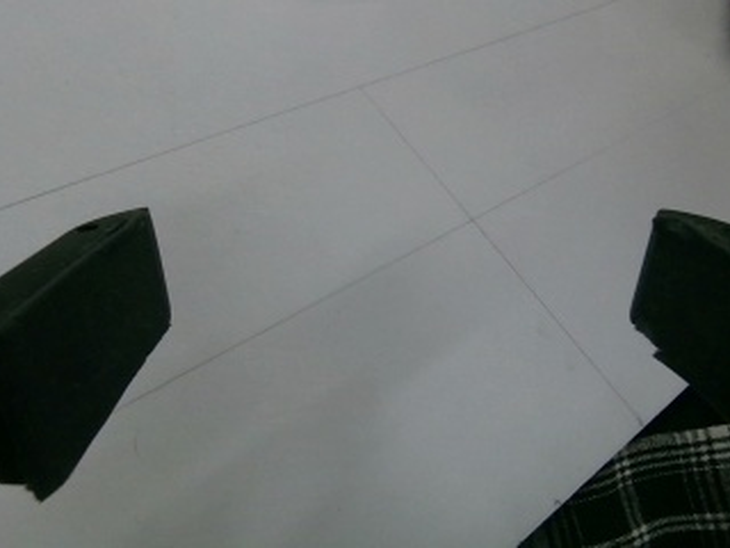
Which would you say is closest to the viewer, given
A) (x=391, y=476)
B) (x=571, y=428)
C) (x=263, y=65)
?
(x=391, y=476)

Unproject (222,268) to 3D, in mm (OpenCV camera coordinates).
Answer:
(-55, -2, 191)

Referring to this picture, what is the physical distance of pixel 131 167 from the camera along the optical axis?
0.674ft

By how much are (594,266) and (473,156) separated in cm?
7.7

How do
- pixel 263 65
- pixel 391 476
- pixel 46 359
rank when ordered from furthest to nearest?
pixel 263 65 > pixel 391 476 > pixel 46 359

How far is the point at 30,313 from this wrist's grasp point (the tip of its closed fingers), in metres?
0.067

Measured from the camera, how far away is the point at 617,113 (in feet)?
0.918

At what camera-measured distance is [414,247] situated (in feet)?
0.695

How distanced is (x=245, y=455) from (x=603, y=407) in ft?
0.445

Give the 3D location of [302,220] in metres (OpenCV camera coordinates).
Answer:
(-0.026, -0.023, 0.209)

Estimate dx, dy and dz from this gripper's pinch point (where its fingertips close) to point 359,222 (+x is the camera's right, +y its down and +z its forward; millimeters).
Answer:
(-7, -17, 105)

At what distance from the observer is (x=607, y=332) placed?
0.686 ft

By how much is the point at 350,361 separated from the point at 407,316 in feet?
0.099

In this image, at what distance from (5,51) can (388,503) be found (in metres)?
0.253

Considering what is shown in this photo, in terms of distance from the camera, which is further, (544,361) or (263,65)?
(263,65)

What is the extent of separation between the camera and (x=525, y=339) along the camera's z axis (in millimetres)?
200

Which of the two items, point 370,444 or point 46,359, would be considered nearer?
point 46,359

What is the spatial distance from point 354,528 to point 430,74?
223 millimetres

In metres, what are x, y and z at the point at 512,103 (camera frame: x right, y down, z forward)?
(0.080, -0.092, 0.268)

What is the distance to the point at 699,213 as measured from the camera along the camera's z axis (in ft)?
0.830

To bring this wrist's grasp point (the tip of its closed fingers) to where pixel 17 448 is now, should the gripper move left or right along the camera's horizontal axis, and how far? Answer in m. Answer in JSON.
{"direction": "left", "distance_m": 0.046}

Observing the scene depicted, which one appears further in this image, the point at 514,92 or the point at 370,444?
the point at 514,92

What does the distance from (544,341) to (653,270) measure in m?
0.120

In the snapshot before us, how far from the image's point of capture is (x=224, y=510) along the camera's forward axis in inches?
5.99

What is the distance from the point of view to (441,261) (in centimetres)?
21.1

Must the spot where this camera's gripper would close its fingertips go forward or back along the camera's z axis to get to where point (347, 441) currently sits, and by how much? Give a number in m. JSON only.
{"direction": "forward", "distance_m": 0.061}

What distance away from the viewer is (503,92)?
0.272m
